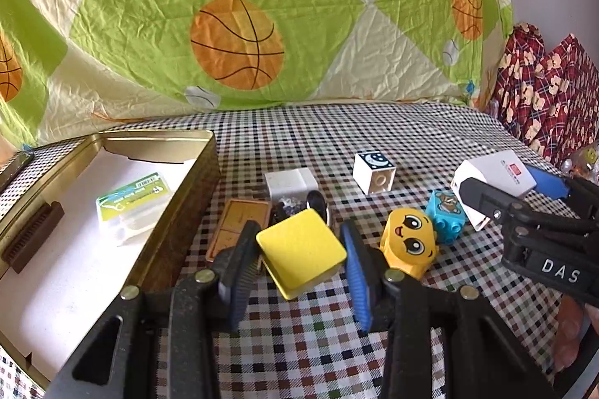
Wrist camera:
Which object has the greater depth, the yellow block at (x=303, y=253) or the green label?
The green label
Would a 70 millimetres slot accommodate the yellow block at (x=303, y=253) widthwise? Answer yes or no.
Yes
